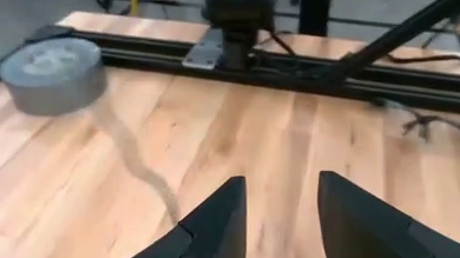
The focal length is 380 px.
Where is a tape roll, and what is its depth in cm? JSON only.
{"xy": [52, 73], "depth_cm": 52.1}
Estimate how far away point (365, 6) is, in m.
2.65
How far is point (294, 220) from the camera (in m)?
0.39
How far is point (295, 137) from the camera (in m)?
0.49
